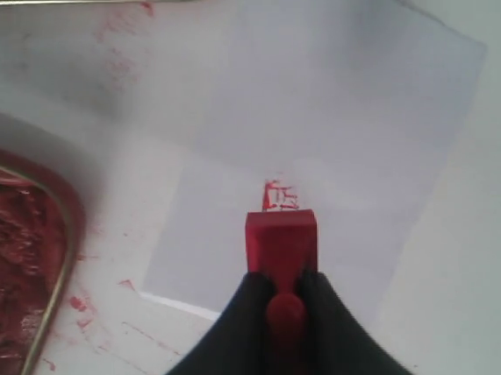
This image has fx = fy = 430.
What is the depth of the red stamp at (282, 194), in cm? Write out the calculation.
Actual span ≈ 1.4 cm
Edges: (263, 196), (296, 194)
Span in the image = √((296 - 263)² + (196 - 194)²) = 33 px
Distance = focal length · actual span / span in the image = 430 · 1.4 / 33 = 18.2 cm
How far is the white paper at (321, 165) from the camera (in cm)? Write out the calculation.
Actual span ≈ 10.6 cm
Edges: (204, 125), (425, 201)
Span in the image = √((425 - 204)² + (201 - 125)²) = 234 px
Distance = focal length · actual span / span in the image = 430 · 10.6 / 234 = 19.5 cm
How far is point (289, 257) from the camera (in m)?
0.114
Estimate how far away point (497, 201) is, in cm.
20.7
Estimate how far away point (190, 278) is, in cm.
19.1
